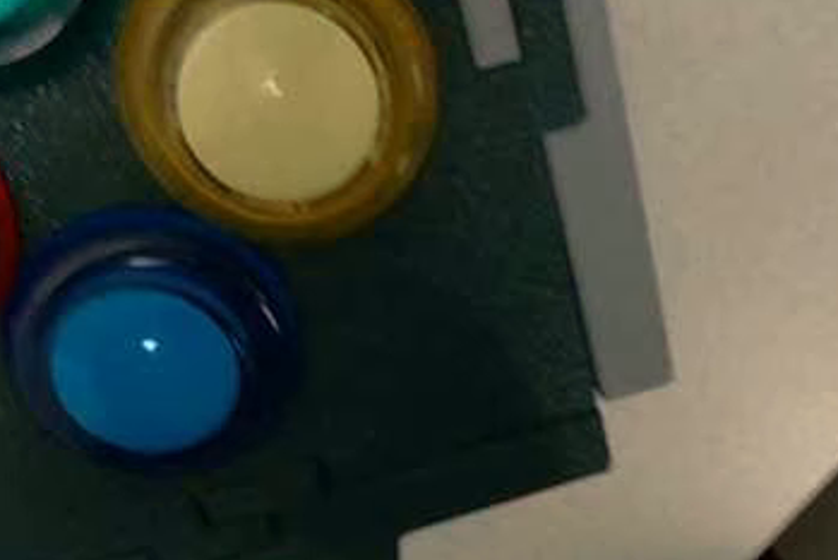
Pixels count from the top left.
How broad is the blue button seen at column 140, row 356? About 2.1 cm.
